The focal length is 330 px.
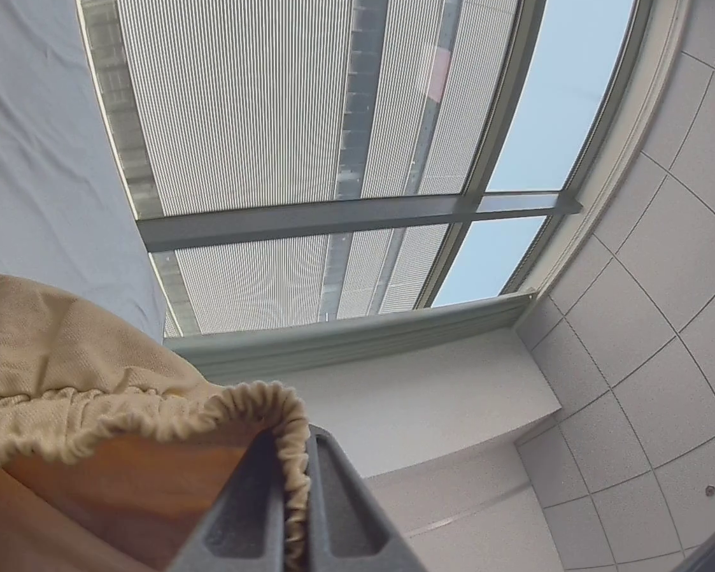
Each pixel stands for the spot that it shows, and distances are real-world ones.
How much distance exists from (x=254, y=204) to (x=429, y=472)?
2.367 meters

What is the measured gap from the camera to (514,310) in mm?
2688

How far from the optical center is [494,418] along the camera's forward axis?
231.7cm

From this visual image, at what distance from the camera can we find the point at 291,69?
1012 millimetres

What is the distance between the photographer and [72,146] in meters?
0.573

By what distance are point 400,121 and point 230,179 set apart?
2.550ft

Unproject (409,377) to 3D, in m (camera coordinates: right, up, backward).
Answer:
(0.384, -0.653, -2.380)

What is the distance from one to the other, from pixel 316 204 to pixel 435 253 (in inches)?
34.52

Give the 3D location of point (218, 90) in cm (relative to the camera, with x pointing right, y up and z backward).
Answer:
(-47.0, 69.2, -97.1)

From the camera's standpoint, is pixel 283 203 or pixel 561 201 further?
pixel 561 201

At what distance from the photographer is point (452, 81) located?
1277 millimetres

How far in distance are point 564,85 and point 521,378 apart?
208.4 centimetres

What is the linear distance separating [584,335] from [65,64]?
306.7cm

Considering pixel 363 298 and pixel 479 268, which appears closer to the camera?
pixel 363 298

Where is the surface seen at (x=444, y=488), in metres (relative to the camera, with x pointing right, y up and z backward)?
(0.757, -1.639, -2.506)

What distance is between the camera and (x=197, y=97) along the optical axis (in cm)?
95.8

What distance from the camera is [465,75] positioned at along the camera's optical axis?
4.168 ft

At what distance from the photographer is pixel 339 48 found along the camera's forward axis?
101.7cm

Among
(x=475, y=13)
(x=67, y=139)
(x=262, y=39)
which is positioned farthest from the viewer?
(x=475, y=13)

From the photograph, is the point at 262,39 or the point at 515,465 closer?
the point at 262,39

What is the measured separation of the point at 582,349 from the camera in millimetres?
2247

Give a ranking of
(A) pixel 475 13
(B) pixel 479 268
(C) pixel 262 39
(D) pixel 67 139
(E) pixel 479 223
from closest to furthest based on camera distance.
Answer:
(D) pixel 67 139 < (C) pixel 262 39 < (A) pixel 475 13 < (E) pixel 479 223 < (B) pixel 479 268

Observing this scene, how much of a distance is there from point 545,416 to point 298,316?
2.087 metres
